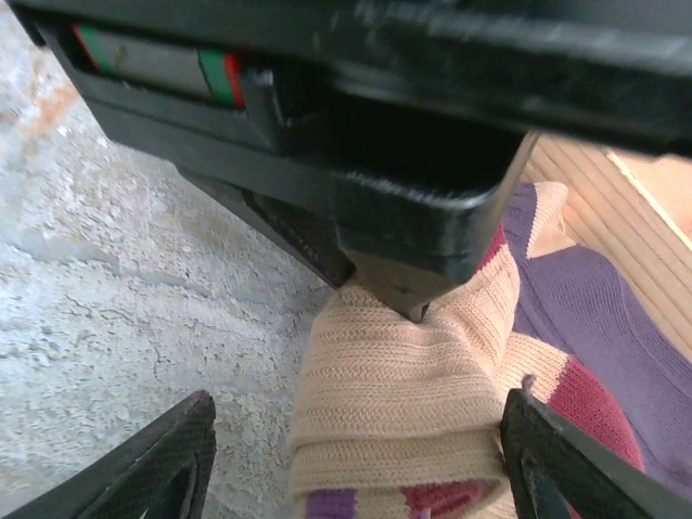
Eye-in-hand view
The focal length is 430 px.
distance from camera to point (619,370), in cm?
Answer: 19.0 centimetres
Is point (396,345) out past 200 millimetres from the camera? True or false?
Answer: False
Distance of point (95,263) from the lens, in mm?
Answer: 120 millimetres
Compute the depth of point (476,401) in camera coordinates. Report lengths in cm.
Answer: 9.5 centimetres
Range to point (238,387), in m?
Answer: 0.123 metres
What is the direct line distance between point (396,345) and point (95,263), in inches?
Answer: 3.5 inches
